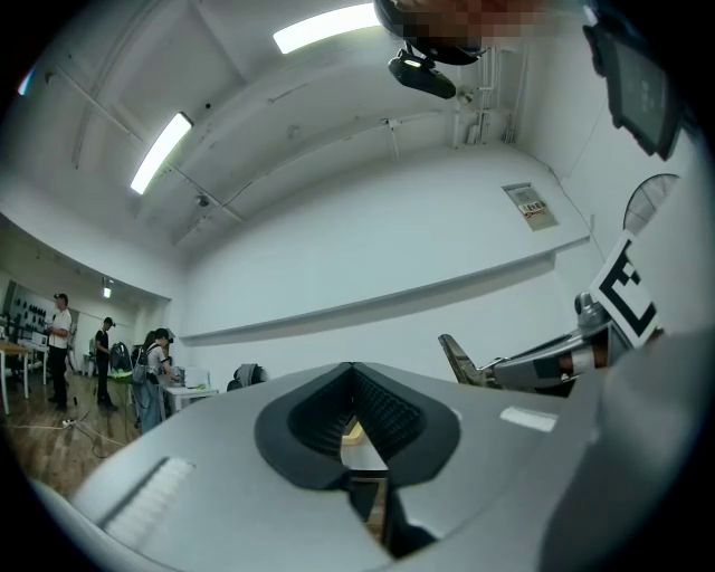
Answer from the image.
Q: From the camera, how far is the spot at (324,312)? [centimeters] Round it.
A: ~141 cm
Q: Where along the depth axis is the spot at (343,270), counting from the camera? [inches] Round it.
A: ~57 in
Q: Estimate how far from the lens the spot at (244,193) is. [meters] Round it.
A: ~1.89 m
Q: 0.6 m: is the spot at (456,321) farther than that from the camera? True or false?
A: true
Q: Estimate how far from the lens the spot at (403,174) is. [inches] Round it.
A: ~65 in
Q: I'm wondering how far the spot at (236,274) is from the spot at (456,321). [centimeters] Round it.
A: ~248 cm
